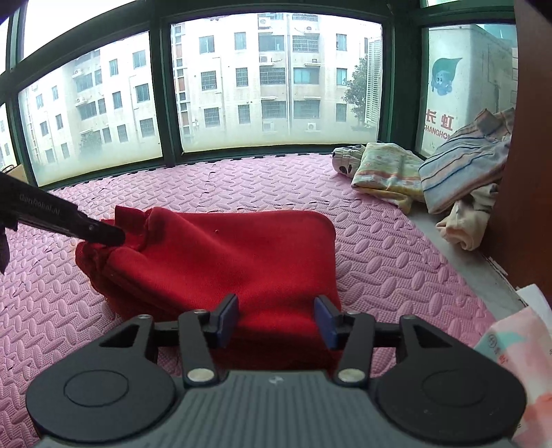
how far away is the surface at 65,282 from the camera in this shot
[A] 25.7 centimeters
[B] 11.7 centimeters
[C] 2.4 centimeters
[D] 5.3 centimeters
[A] 25.7 centimeters
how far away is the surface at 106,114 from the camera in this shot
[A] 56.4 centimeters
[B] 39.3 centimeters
[A] 56.4 centimeters
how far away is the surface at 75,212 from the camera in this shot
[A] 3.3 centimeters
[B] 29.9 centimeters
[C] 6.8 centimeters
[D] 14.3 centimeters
[D] 14.3 centimeters
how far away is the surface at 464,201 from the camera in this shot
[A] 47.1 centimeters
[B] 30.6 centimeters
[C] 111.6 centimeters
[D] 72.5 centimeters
[B] 30.6 centimeters
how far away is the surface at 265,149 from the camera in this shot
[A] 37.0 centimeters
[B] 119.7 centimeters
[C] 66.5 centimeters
[C] 66.5 centimeters
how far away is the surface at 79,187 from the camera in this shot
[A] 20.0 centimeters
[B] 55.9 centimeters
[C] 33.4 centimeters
[B] 55.9 centimeters
